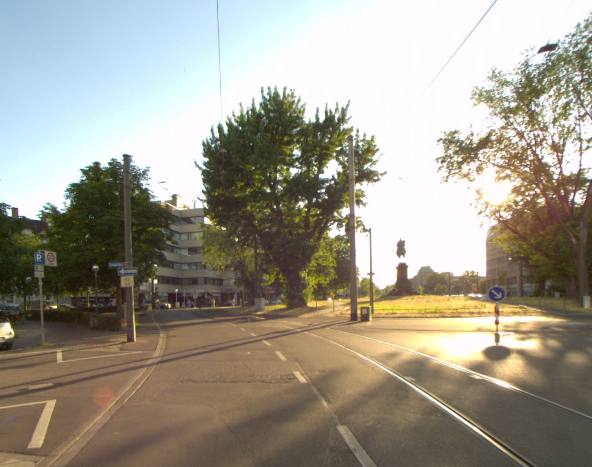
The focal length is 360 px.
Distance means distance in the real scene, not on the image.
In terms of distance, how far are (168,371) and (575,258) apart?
3493cm

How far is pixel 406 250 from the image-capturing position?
218ft

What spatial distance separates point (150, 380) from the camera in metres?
7.23

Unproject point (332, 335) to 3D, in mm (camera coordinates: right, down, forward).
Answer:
(1488, 4132, 14212)

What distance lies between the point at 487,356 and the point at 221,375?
21.2ft

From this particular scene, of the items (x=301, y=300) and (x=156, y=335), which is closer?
(x=156, y=335)

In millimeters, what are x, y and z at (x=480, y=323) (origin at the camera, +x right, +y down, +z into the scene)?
(9086, 4471, 17839)

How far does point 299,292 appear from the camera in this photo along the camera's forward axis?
3461 centimetres

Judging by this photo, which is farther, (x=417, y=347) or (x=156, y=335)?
(x=156, y=335)

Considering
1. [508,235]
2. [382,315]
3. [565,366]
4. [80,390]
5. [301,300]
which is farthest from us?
[508,235]

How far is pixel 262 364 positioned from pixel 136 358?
14.8 ft

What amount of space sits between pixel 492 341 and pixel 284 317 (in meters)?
18.4

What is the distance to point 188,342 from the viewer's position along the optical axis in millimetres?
13625

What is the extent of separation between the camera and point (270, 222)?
34497 millimetres

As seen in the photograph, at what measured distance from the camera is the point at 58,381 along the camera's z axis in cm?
737

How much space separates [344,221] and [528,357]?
2550 centimetres

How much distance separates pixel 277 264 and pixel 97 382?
91.3 ft

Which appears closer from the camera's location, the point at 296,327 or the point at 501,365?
the point at 501,365

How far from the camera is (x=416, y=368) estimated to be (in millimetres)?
7578

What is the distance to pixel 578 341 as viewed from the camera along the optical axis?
11.0m

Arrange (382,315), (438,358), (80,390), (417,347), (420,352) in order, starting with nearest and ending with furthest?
(80,390)
(438,358)
(420,352)
(417,347)
(382,315)

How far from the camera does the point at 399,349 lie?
10064 mm

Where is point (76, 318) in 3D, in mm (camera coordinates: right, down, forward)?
(-15595, 5897, 23685)
